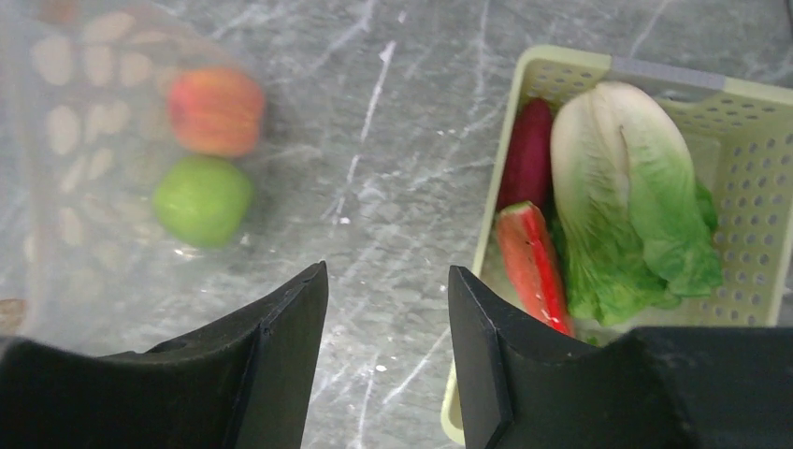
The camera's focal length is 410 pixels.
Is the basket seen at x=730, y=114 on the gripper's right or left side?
Right
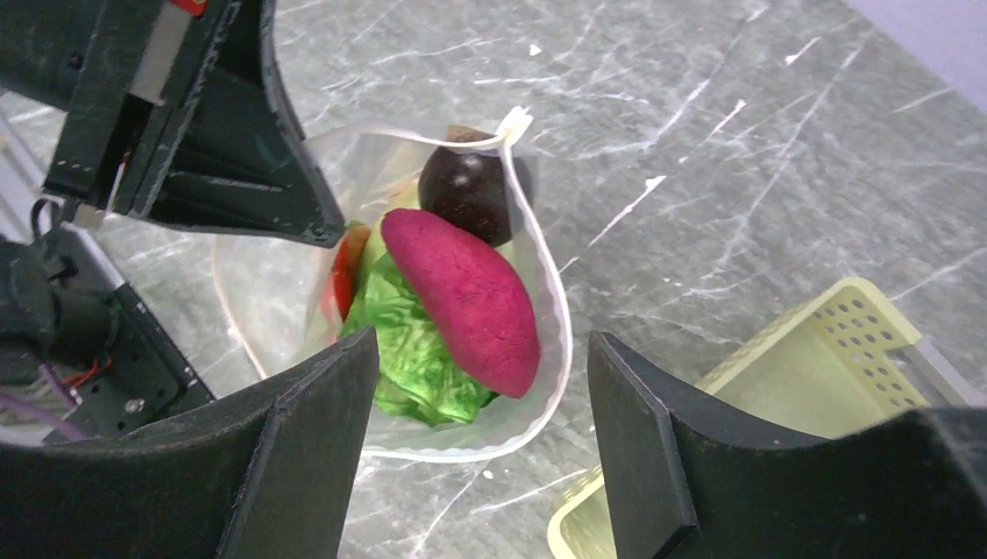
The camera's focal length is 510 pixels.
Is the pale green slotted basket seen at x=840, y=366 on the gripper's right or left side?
Right
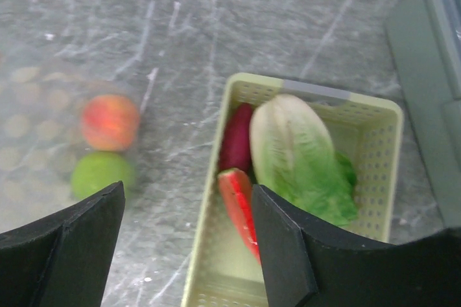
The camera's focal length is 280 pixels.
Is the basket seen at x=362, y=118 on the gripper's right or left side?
Right
